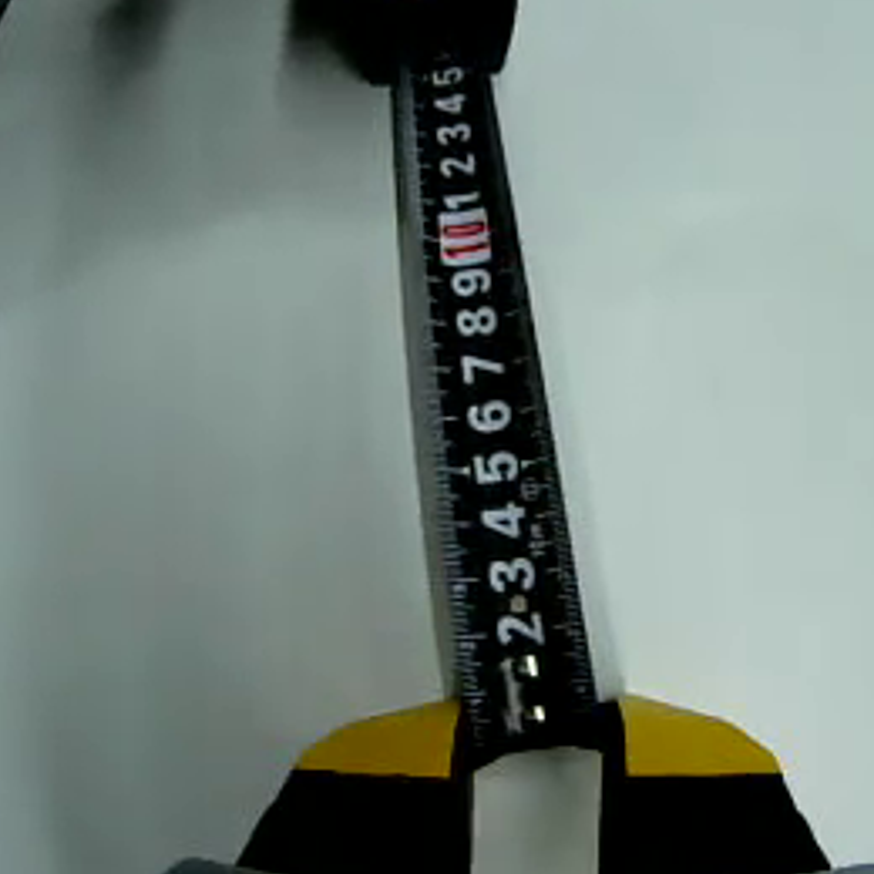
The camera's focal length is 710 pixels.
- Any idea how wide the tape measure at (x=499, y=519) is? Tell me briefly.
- To fit around the tape measure at (x=499, y=519), the fingers should spread 2.3 centimeters.
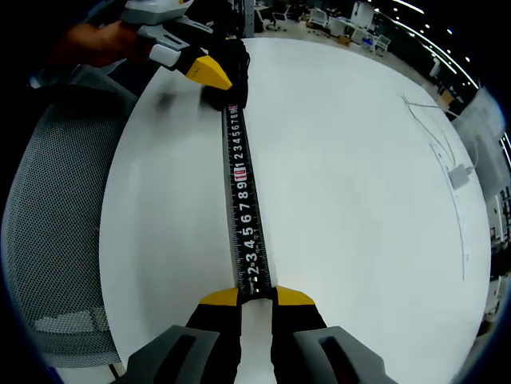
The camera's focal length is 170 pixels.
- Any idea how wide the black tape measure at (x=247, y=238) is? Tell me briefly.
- To fit around the black tape measure at (x=247, y=238), the fingers should spread 2.4 centimeters.
